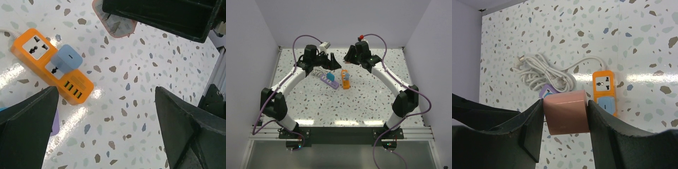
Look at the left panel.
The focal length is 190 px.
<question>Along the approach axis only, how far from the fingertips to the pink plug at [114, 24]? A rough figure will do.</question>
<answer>around 52 millimetres</answer>
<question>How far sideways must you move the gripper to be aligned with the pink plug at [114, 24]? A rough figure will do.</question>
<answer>right: 7 millimetres</answer>
